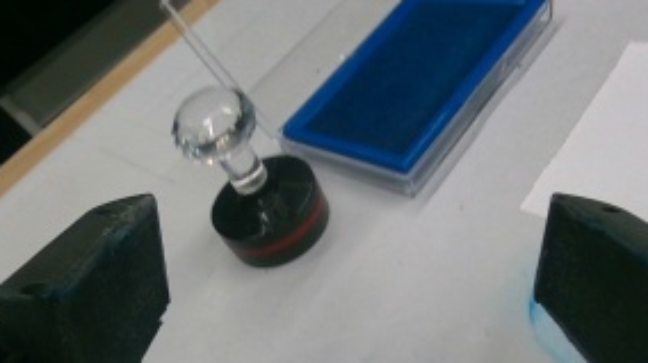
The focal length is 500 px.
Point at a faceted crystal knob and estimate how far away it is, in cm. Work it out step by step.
Position in the image: (213, 126)
Endpoints: (208, 166), (250, 103)
Size in the image = sqrt((250 - 208)^2 + (166 - 103)^2) = 76 px
Physical size: about 2.9 cm
Depth = focal length * physical size / size in the image = 500 * 2.9 / 76 = 19.1 cm
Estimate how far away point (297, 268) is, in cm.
22.6
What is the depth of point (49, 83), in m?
1.500
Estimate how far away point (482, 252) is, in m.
0.196
